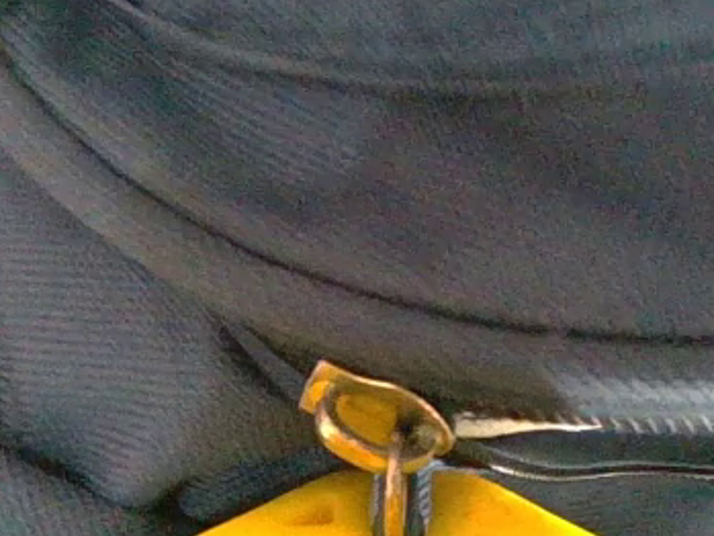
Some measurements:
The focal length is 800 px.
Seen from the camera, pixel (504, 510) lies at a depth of 8 centimetres.
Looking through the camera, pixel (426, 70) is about 8 centimetres away.
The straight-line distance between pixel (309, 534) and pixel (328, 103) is 4 centimetres.
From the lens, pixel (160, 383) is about 9 centimetres away.
